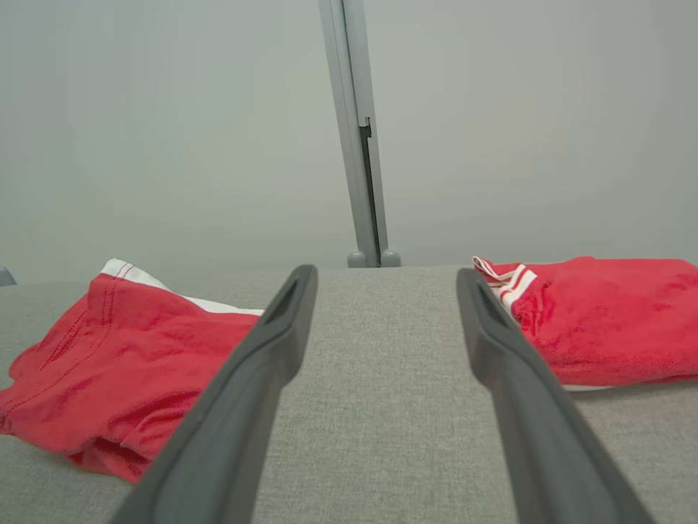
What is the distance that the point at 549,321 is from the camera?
0.224 metres

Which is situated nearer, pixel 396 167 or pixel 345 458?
pixel 345 458

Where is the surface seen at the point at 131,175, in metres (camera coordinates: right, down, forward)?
(-0.440, -0.179, 0.769)

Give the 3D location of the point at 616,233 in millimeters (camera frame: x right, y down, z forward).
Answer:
(490, -52, 595)

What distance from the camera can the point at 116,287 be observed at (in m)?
0.282

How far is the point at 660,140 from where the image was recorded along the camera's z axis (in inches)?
19.97

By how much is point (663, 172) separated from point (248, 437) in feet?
2.419

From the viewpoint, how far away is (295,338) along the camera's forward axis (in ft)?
0.281

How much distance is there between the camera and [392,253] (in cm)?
72.2

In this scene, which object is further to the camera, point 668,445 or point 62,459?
point 62,459

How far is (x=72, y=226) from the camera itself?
34.55 inches

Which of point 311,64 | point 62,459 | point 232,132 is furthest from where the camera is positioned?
point 232,132

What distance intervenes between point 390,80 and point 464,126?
14.3cm

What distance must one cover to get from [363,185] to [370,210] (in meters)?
0.054

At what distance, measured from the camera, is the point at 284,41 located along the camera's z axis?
578 millimetres

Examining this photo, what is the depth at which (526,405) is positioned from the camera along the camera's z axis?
0.207 feet

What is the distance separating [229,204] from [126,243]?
0.298 m

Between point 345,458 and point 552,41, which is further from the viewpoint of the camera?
point 552,41

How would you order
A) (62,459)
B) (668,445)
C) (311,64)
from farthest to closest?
(311,64), (62,459), (668,445)

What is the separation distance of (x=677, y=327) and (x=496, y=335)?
0.798 ft

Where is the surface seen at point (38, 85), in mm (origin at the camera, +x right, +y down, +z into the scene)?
(-593, -337, 716)

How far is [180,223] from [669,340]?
833mm

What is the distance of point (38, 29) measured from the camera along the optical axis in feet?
2.174
